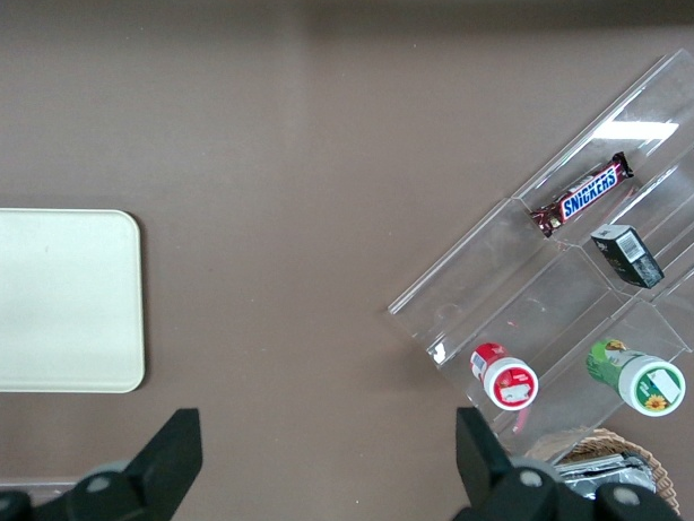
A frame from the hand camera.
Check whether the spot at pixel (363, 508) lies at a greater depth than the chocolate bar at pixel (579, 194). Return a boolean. True
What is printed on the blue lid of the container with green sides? Its lid is white, not blue.
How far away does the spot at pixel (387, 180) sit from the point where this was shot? Roughly 0.603 m.
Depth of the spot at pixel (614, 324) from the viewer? It's 0.573 m away.
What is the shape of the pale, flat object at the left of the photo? The visible part of the object is rectangular with rounded corners.
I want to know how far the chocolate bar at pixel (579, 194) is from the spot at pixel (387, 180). That's roughly 0.240 m.
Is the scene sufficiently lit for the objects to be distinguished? Yes, the scene is lit well enough for the objects to be clearly distinguished.
